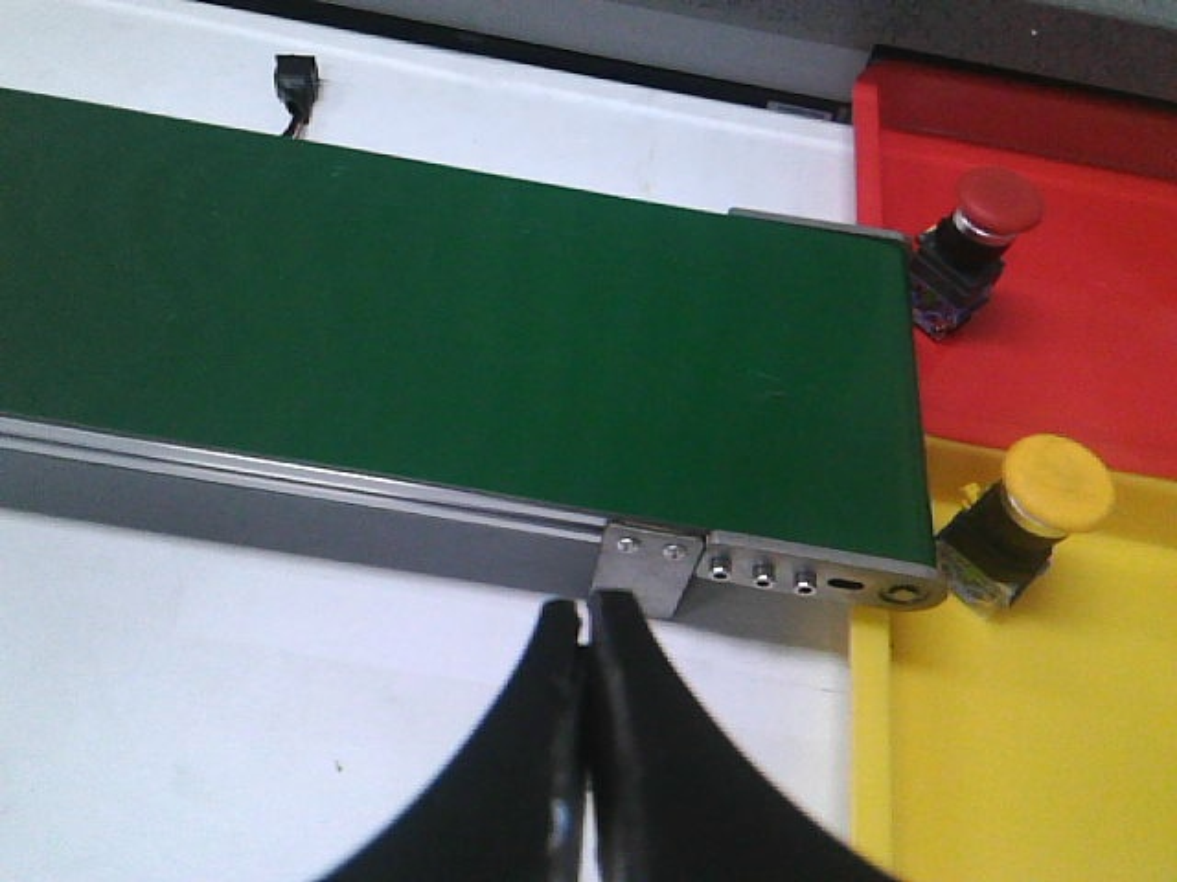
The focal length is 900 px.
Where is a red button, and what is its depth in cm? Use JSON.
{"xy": [999, 201], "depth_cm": 38.5}
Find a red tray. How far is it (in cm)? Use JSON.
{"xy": [1069, 353], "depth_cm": 44.4}
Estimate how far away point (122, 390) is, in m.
0.301
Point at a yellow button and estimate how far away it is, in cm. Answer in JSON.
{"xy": [1056, 482], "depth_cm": 30.9}
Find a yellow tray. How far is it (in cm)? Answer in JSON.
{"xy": [1016, 734], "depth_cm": 33.5}
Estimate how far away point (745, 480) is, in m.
0.306
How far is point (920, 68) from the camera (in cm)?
49.7
